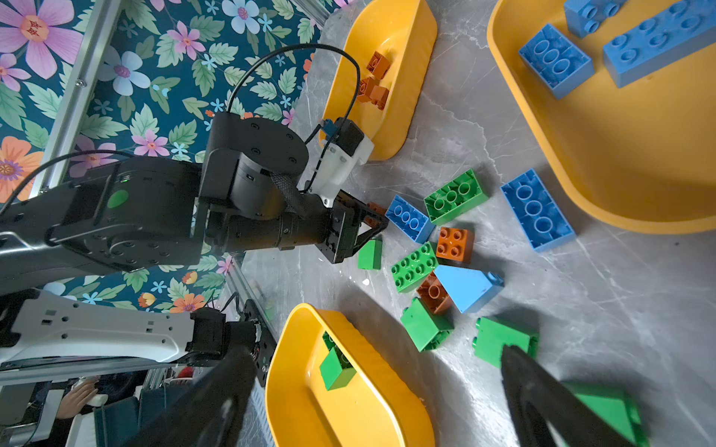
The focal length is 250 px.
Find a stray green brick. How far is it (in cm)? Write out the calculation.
Location: (461, 194)
Endpoints: (445, 185), (462, 213)
Size in pixels = √((462 − 445)² + (213 − 185)²) = 33 px
True size ≈ 3.6 cm
Depth = focal length × true size ÷ size in pixels = 250 × 3.6 ÷ 33 = 27.3 cm
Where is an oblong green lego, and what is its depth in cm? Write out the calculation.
Location: (411, 270)
Endpoints: (394, 283), (435, 255)
Size in pixels = √((435 − 394)² + (283 − 255)²) = 50 px
True size ≈ 6.1 cm
Depth = focal length × true size ÷ size in pixels = 250 × 6.1 ÷ 50 = 30.5 cm
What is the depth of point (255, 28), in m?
0.678
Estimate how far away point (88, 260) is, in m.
0.186
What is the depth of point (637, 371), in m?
0.172
